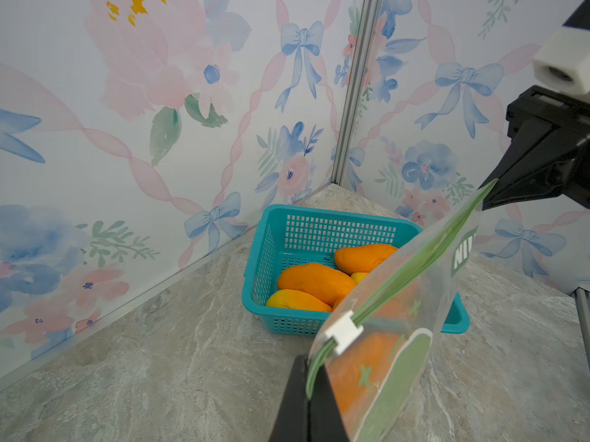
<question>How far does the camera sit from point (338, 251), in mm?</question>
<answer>558</answer>
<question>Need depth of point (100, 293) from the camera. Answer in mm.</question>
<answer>433</answer>
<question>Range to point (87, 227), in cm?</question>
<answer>38.1</answer>
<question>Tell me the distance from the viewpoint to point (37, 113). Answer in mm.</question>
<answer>298</answer>
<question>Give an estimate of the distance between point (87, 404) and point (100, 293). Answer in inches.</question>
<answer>6.1</answer>
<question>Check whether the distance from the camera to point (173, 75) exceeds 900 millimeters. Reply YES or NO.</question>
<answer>NO</answer>
